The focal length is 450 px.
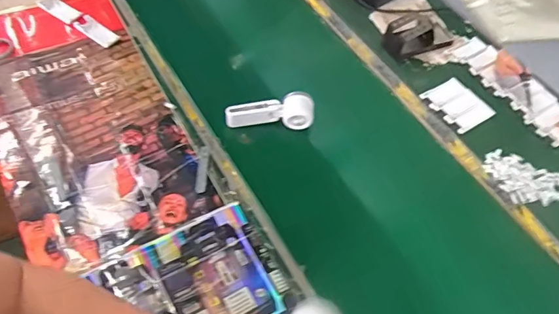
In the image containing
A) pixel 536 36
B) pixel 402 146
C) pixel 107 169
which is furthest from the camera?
pixel 402 146

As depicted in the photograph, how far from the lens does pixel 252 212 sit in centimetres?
76.0

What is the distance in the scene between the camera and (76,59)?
900mm

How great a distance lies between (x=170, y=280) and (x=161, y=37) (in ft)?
4.017

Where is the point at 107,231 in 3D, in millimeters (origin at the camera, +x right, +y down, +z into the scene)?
(-277, 119, 711)

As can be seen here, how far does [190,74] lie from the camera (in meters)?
1.809

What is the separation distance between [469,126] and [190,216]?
23.30 inches

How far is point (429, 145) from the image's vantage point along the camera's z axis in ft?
3.536

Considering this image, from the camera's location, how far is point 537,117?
3.134ft

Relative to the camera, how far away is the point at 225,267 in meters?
0.698

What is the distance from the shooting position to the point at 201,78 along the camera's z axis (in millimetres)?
1845

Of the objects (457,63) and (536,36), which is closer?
(536,36)

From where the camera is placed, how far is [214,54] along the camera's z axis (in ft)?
5.853

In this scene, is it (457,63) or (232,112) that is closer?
(232,112)

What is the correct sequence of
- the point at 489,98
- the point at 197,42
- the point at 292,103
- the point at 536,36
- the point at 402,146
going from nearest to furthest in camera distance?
the point at 536,36
the point at 292,103
the point at 489,98
the point at 402,146
the point at 197,42

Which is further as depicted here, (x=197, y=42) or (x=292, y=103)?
(x=197, y=42)

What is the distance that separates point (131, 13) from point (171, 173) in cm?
46.1

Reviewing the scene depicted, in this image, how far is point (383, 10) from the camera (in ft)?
3.637

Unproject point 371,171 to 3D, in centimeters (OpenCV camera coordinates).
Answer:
(23.7, 3.6, 116.3)

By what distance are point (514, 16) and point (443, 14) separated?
3.276ft

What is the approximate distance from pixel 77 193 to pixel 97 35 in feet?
1.225

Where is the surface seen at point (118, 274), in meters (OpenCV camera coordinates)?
(-0.246, 0.179, 0.675)

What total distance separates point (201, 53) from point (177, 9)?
0.212 m
